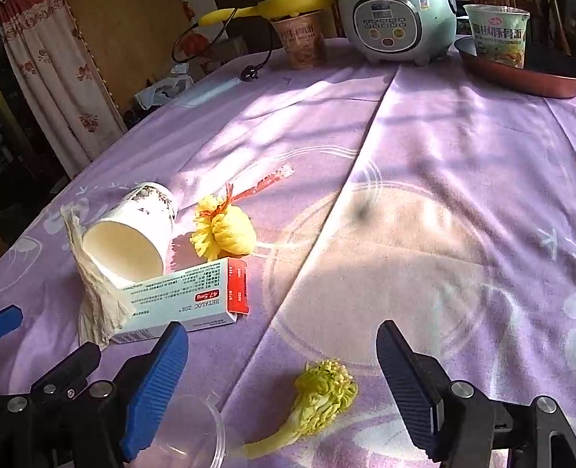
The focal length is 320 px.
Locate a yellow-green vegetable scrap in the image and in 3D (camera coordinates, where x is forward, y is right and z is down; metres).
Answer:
[323,398], at (0.138, 0.017, 0.079)

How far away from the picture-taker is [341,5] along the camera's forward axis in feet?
1.482

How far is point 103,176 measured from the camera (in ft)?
1.476

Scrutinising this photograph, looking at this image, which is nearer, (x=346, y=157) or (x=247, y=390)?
(x=247, y=390)

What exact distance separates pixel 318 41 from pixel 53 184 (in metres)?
3.416

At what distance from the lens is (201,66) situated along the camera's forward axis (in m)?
2.012

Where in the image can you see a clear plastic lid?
[184,450]

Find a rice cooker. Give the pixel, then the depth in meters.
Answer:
[395, 17], 0.394 meters

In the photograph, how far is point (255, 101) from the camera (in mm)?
495

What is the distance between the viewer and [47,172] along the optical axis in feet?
8.906

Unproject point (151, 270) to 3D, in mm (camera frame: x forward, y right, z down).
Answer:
(228, -105, 27)

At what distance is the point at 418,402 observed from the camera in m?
0.075

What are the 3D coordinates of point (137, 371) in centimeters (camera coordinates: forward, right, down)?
(8.1, -4.5, 4.1)

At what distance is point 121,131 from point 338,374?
213.6 cm

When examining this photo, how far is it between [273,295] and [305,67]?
1.726 ft

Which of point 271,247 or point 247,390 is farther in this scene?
point 271,247

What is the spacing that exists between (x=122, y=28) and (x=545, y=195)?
241.3cm

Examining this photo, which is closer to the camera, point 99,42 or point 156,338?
point 156,338

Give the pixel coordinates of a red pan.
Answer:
[534, 73]

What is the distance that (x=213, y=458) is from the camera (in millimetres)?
104

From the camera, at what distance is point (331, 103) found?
1.333 feet
